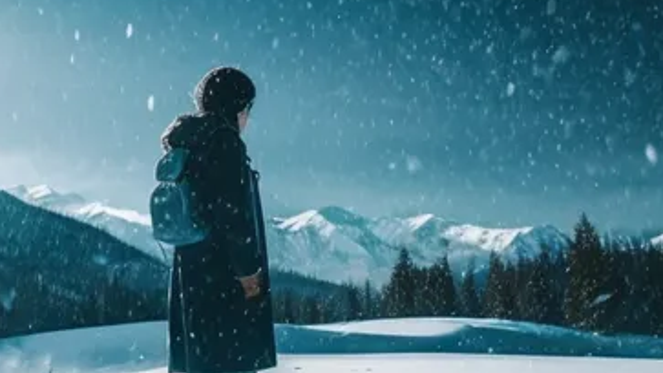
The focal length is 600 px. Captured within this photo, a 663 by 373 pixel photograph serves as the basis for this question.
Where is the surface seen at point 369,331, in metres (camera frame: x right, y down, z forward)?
(2.48, 9.17, 38.70)

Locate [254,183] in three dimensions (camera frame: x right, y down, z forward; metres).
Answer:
(-0.59, -0.03, 4.60)

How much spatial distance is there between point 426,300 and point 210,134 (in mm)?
68031

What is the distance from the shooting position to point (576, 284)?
52.8m

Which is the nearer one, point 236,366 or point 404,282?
point 236,366

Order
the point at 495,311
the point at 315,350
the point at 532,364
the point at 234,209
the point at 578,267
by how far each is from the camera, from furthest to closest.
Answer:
the point at 495,311
the point at 578,267
the point at 315,350
the point at 532,364
the point at 234,209

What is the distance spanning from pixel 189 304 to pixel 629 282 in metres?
77.0

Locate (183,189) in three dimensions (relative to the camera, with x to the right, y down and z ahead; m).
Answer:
(-1.05, 0.01, 4.30)

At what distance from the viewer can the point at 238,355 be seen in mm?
4227

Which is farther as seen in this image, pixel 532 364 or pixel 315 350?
pixel 315 350

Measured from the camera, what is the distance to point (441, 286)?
2687 inches

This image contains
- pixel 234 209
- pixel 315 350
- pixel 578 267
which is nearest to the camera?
pixel 234 209

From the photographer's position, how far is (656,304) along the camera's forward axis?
220 ft

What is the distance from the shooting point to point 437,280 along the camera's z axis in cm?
6904

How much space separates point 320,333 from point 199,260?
33495mm

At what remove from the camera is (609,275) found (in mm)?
52174

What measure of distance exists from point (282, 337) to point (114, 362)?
38.6 ft

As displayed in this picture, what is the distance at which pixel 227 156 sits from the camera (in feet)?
14.2

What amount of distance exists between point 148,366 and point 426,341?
1641cm

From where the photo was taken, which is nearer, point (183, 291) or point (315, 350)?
point (183, 291)

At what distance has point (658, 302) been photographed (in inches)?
2631

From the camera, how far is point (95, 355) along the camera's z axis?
135 feet

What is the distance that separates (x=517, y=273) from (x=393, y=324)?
40.6 metres
